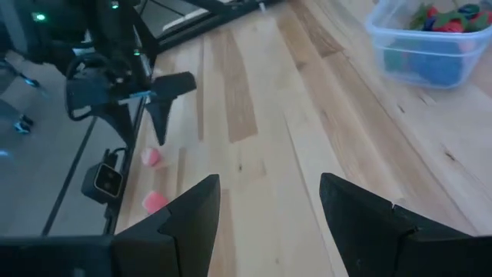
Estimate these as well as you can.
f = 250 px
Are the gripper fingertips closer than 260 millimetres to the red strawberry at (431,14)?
no
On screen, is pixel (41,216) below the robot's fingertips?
yes
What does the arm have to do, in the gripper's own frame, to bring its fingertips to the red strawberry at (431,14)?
240 millimetres to the right, 97 millimetres up, 282 millimetres forward
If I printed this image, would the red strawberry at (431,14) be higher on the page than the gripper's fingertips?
yes
